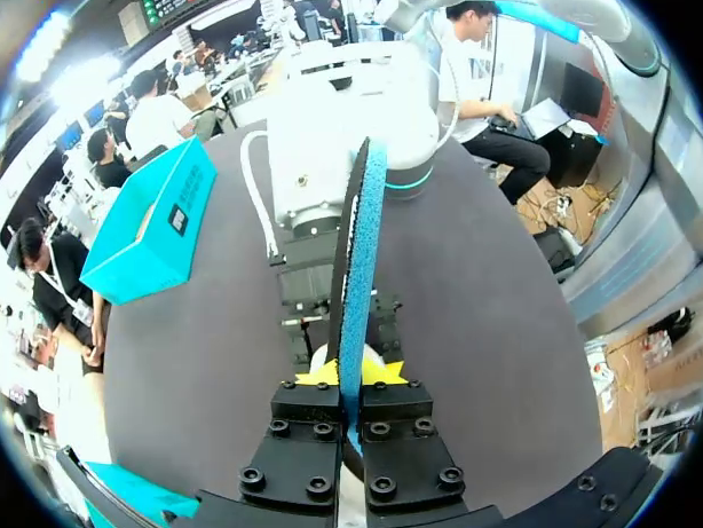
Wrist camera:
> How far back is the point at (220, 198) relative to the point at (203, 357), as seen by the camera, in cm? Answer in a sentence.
My estimate is 20.1 cm.
